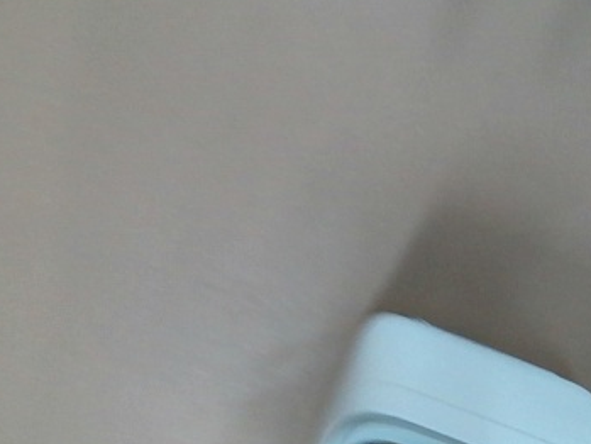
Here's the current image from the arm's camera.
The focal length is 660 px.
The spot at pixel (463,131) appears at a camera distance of 328 millimeters.
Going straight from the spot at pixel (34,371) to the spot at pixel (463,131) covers 293 millimeters.
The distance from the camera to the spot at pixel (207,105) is 347 millimeters.
